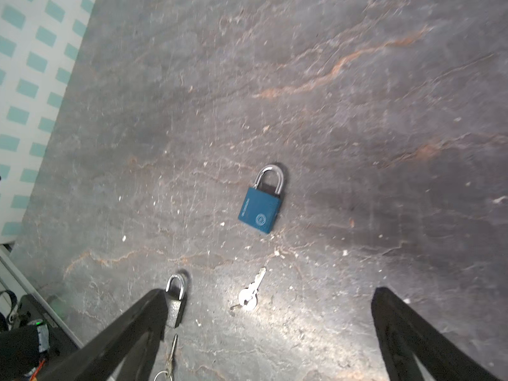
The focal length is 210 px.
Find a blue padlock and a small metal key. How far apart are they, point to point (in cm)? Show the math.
Blue padlock: at (261, 204), depth ≈ 21.2 cm
Small metal key: at (246, 298), depth ≈ 21.7 cm
Offset in the image plane ≈ 9.1 cm
Depth offset = 21.7 - 21.2 = 0.5 cm
Straight-line distance = √(offset in the image plane² + depth offset²) = √(9.1² + 0.5²) = 9.1 cm
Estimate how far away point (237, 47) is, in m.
0.280
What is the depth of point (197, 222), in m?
0.259
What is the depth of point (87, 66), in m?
0.451
